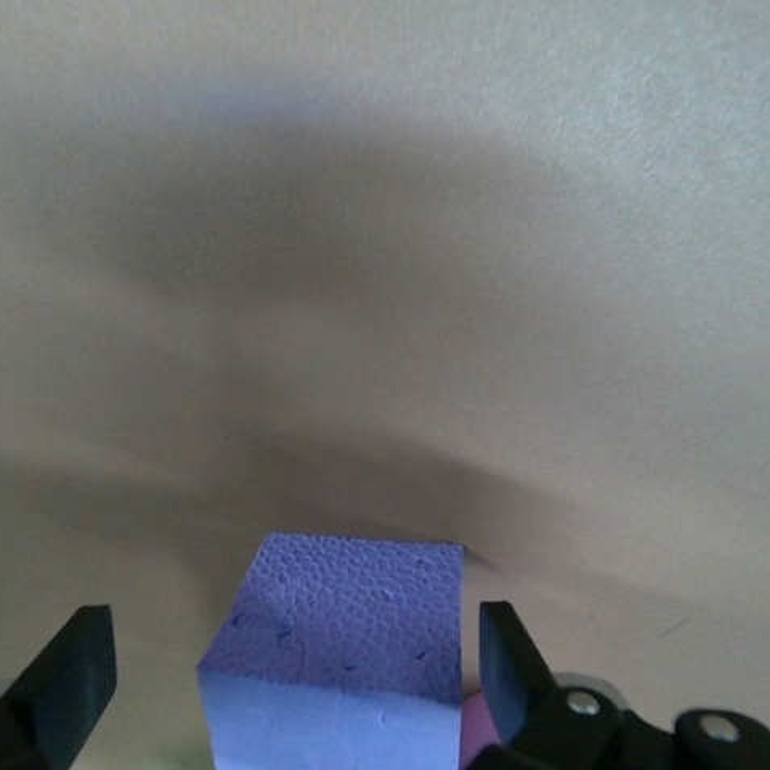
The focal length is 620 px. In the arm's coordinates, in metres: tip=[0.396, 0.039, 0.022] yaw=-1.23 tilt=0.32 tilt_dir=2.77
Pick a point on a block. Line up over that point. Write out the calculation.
Block: at (329, 669)
Spot straight below the gripper: (298, 613)
Offset right in the image ≈ 0.014 m
Offset up in the image ≈ 0.008 m (measured in the arm's xy plane; from this camera angle, the point appears below the landing spot)
Image right, in the arm's axes = (cos(yaw), sin(yaw)) = (cos(-1.23), sin(-1.23)) = (0.334, -0.942)
Image up, in the arm's axes = (-sin(yaw), cos(yaw)) = (0.942, 0.334)
Move = offset right × image right + offset up × image up = 0.014 × (0.334, -0.942) + 0.008 × (0.942, 0.334) = (0.012, -0.011) m
Goal = tip + move = (0.396, 0.039) + (0.012, -0.011) = (0.408, 0.028) m
Distance to move = √(0.012² + (-0.011)²) = 0.016 m
Lined up before the move (within 0.02 m)? 0.016 < 0.02, so yes
